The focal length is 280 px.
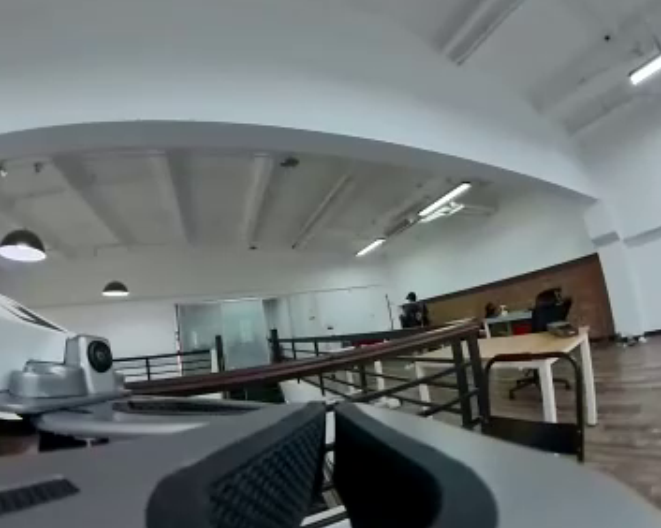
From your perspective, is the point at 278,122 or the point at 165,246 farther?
the point at 165,246

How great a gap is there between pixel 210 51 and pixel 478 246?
537.6 cm

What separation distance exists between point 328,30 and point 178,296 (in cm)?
586.5

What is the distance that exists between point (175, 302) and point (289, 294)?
8.652ft

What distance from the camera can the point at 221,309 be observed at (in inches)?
248.39

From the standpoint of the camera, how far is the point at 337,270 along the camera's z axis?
23.633ft

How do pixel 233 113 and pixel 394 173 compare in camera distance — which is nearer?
pixel 233 113

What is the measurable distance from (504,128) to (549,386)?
2.210 m

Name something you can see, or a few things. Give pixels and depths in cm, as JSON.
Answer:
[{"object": "railing", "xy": [360, 356], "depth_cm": 122.4}]

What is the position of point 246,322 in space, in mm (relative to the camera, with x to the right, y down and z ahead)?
(-1999, 1402, 6461)

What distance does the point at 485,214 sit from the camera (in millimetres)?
4954

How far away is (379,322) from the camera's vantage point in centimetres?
702.5

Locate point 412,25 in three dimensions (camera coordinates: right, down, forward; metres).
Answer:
(0.722, -2.099, 1.986)

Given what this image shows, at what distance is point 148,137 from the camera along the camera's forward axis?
1.131 meters

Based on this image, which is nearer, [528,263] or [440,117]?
[440,117]

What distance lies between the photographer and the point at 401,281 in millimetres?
7374

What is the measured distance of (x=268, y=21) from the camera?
1.454 meters

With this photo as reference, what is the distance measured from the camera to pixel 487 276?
5.015 m
